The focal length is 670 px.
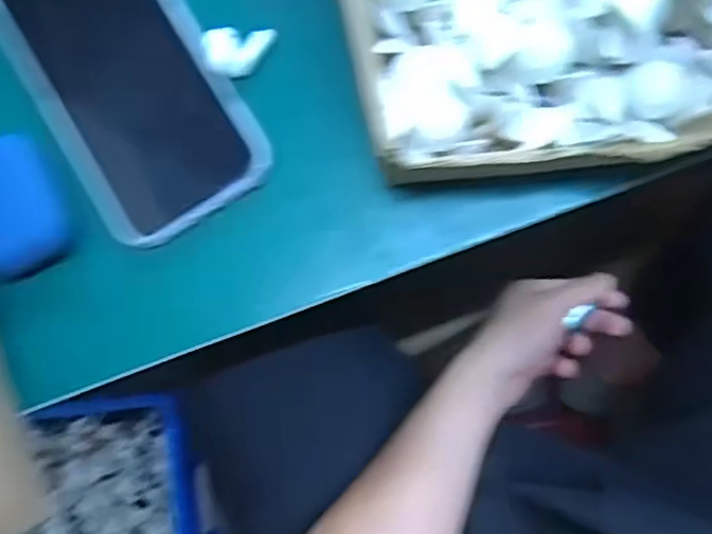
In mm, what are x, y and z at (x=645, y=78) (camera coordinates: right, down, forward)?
(128, -83, 294)

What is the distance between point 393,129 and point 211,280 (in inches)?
4.77

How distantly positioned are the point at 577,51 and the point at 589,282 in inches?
10.95

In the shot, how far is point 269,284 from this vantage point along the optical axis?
1.136 feet

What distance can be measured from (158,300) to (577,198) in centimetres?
21.8

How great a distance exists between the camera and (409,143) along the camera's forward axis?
30.4 cm

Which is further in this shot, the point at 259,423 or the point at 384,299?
the point at 384,299

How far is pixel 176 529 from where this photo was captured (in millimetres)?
920

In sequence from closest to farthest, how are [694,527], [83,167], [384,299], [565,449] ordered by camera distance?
[83,167] < [694,527] < [565,449] < [384,299]

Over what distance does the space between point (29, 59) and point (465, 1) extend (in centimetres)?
22.0

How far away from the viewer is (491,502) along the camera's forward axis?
0.46 metres

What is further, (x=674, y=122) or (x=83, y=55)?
(x=83, y=55)

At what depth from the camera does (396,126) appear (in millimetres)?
313

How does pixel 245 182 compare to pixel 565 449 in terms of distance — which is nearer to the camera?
pixel 245 182

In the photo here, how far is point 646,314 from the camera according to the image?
76.6 centimetres

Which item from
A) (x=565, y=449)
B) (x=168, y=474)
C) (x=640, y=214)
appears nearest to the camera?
(x=565, y=449)

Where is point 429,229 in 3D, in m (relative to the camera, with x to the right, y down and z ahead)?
(0.037, -0.019, 0.337)

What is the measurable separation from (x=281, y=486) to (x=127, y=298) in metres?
0.21

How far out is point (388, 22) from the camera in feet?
1.01

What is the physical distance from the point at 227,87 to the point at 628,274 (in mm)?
596

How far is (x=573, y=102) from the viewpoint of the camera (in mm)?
299

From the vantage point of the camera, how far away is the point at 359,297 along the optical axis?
0.56m

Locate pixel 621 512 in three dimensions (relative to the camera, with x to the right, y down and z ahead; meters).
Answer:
(0.177, 0.163, 0.443)
